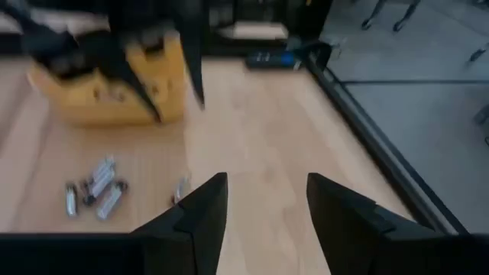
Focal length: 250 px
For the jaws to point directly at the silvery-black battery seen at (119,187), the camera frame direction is down.
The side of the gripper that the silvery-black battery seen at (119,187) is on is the left.
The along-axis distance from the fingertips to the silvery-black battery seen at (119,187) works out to 6.5 inches.
